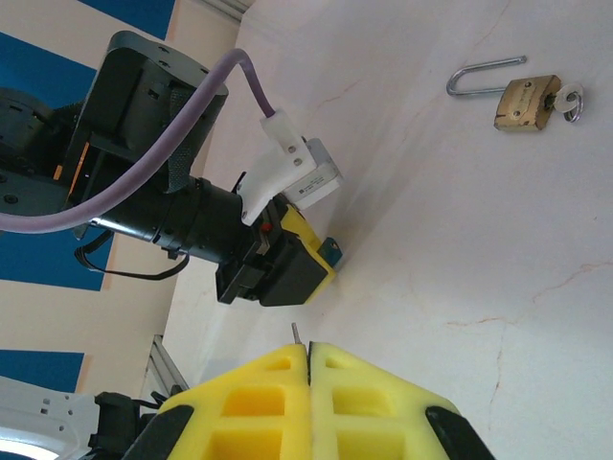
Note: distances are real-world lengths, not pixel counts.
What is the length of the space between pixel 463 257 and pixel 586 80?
0.378 feet

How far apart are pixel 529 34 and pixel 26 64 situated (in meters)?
0.770

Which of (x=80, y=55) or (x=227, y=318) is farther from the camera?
(x=80, y=55)

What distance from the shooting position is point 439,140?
27.3 cm

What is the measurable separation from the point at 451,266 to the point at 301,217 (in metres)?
0.141

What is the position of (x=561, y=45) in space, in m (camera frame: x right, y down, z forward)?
(0.148, -0.106, 0.214)

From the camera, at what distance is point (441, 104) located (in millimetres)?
279

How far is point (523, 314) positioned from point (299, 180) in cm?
15.8

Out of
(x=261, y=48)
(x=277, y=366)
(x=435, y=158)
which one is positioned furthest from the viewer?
(x=261, y=48)

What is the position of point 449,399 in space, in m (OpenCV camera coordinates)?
(0.086, 0.100, 0.222)

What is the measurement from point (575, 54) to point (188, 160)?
0.230 m

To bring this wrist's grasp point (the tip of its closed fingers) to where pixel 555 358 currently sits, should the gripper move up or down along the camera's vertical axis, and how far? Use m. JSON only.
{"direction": "down", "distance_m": 0.029}

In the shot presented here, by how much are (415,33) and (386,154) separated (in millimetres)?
109

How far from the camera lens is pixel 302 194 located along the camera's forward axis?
10.64 inches

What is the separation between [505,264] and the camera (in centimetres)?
21.3

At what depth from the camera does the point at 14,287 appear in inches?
26.10

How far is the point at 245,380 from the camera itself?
72 mm

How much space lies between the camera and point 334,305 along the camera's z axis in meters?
0.329

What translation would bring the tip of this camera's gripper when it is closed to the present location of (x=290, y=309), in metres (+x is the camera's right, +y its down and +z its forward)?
(-0.016, 0.047, 0.293)

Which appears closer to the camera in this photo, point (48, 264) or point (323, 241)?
point (323, 241)

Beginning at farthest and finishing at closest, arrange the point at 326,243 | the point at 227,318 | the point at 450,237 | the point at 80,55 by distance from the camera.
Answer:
the point at 80,55, the point at 227,318, the point at 326,243, the point at 450,237

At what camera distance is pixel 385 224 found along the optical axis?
300mm

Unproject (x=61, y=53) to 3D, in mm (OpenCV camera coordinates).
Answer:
(-439, -320, 674)

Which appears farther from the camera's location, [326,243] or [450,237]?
[326,243]

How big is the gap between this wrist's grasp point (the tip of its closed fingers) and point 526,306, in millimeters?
156

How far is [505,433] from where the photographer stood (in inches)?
7.58

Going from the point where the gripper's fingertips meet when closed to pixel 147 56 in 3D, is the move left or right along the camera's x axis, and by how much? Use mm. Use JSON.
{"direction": "left", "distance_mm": 85}
